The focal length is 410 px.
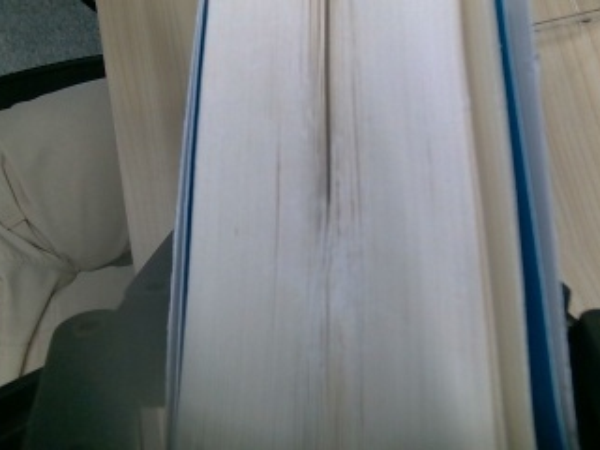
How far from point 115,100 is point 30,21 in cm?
103.8

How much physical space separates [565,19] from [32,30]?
48.27 inches

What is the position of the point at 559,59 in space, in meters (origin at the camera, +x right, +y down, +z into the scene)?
(0.196, -0.125, 0.310)

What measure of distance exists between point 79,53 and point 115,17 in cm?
87.8

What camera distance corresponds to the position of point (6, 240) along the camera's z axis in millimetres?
346

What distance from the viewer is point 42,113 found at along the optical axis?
380mm

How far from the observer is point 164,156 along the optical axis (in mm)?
304

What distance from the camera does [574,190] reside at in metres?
0.293

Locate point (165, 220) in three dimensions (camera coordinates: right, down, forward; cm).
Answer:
(-9.8, -0.3, 29.6)

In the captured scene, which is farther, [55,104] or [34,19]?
[34,19]

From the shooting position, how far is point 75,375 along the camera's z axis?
0.198 feet

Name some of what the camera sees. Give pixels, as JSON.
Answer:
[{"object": "white page block", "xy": [334, 233]}]

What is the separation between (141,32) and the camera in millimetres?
322

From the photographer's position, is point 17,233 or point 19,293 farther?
point 17,233

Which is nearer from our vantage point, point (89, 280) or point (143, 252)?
point (143, 252)

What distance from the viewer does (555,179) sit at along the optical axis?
29.4cm

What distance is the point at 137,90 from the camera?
0.314 metres

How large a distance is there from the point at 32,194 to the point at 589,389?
41.5 centimetres
